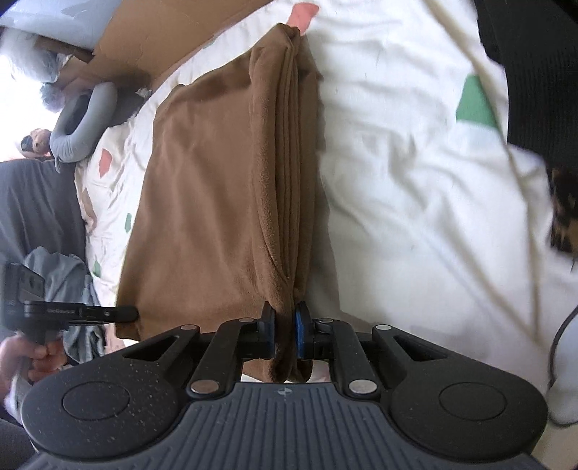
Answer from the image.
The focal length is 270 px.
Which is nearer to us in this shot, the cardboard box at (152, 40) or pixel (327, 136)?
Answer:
Pixel (327, 136) is in front.
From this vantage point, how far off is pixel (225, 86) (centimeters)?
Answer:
It's about 22.7 centimeters away.
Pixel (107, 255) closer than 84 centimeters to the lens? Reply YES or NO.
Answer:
YES
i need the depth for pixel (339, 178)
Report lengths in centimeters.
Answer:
Roughly 18.2 centimeters from the viewpoint.
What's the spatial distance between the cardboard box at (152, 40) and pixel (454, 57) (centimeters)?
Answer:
Roughly 64.4 centimeters in a straight line.
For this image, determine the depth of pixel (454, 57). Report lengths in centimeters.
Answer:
12.2 centimeters, roughly.
